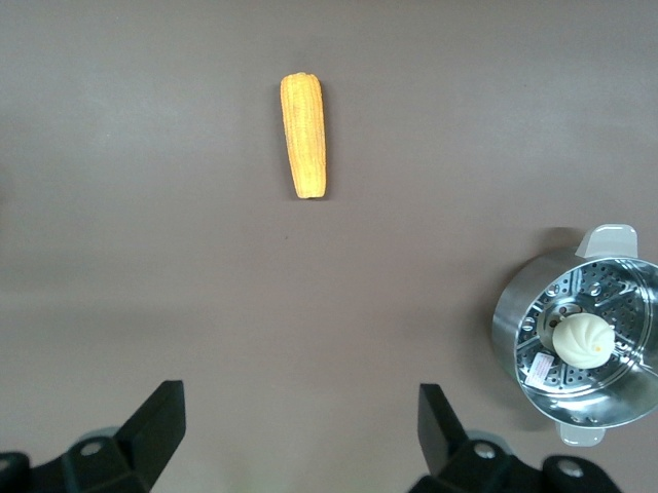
Is the corn located at (300, 87) on the left or right of the gripper as seen in the photo?
left
Work out how far the corn located at (300, 87) is from the camera's viewpoint. [cm] Roughly is fine. Leave out the unit.
48
Need the vertical delta between the gripper's pointing axis and the corn located at (300, 87) in end-effector coordinates. [cm] Roughly is fine. Leave out the unit. Positive means down.
-22
